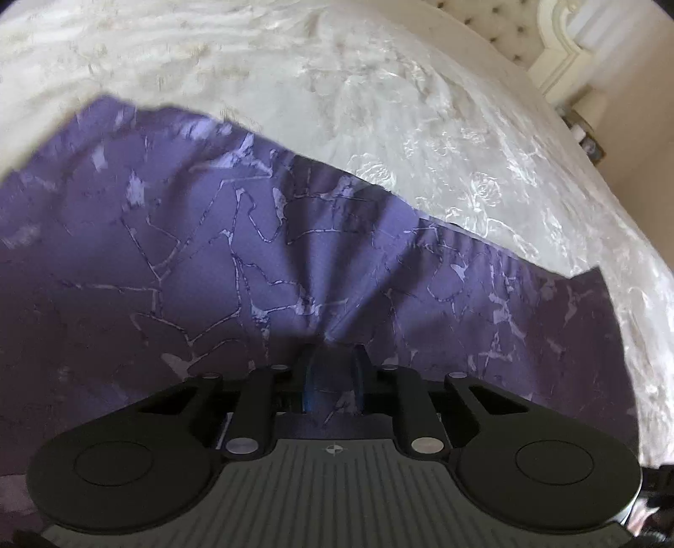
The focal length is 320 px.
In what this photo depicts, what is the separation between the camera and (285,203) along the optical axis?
6.86 inches

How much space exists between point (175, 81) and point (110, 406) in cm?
25.9

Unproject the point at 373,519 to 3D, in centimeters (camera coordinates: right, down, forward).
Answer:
(0.7, 4.1, 4.3)

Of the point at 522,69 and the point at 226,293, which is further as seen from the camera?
the point at 522,69

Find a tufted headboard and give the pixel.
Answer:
[484,25]

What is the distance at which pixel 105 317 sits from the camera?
4.43 inches

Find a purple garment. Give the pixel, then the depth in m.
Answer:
(210, 252), 0.146 m

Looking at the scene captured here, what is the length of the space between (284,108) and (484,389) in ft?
0.847

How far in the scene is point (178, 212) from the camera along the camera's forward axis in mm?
146

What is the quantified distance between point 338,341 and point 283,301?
0.109 ft

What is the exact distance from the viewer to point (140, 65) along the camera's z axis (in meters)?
0.205

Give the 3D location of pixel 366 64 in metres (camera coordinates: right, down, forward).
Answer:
(0.049, -0.324, 0.377)

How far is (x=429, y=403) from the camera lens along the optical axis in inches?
3.04

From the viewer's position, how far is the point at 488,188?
1.064 feet

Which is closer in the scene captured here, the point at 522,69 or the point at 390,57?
the point at 390,57

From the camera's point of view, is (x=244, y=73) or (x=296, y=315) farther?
(x=244, y=73)

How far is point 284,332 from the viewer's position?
143 millimetres

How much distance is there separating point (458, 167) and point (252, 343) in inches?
11.83

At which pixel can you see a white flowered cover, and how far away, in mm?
[484, 139], 397 mm

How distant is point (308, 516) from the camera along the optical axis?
4.4 cm
